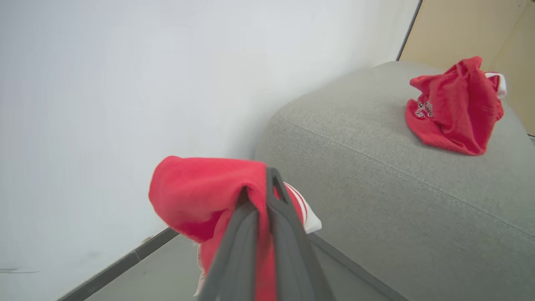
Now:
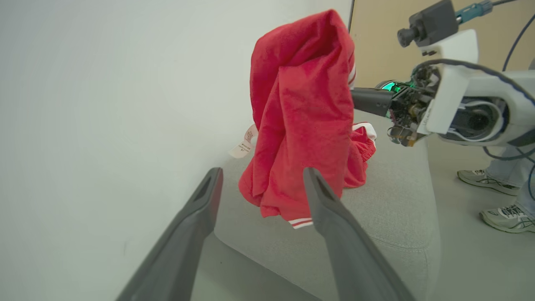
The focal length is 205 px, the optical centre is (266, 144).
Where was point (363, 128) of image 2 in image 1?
[496, 77]
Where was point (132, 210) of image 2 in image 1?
[173, 140]
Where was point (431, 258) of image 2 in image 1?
out of view
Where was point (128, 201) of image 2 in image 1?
[170, 127]
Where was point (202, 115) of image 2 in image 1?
[265, 38]
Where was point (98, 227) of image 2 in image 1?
[133, 151]
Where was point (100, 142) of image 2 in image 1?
[146, 36]
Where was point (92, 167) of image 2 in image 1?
[133, 70]
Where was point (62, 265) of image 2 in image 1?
[87, 189]
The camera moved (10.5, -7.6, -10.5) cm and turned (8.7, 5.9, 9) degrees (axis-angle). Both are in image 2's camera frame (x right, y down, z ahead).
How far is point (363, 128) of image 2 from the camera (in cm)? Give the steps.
In image 1: (496, 77)
Lens distortion: too large to triangulate
Depth by eye ≈ 46.1 cm
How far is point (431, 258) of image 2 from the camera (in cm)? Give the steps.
In image 1: out of view, so can't triangulate
Depth by eye ≈ 34.5 cm
